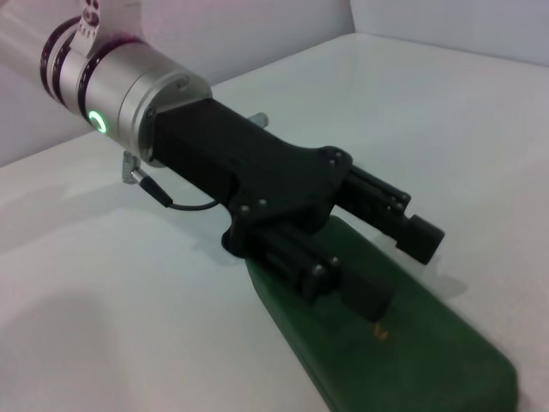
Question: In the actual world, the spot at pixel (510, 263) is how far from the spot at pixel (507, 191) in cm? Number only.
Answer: 7.9

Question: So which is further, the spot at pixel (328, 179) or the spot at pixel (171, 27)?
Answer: spot at pixel (171, 27)

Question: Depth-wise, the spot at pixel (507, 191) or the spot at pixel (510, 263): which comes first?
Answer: spot at pixel (510, 263)

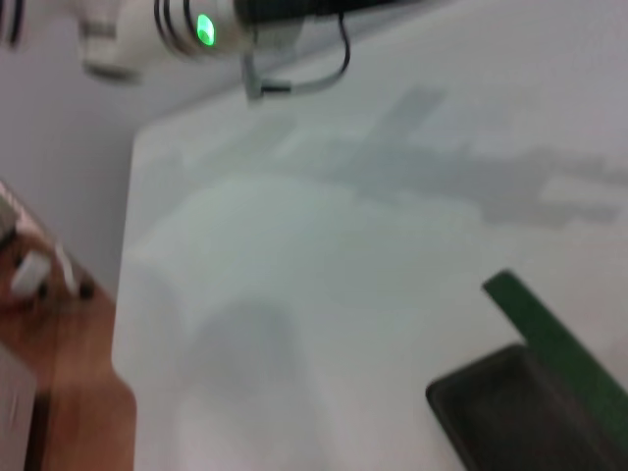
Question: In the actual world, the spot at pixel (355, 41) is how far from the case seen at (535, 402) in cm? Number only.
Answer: 51.9

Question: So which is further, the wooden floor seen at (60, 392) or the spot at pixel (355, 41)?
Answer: wooden floor seen at (60, 392)

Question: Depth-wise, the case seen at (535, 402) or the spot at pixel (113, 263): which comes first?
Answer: case seen at (535, 402)

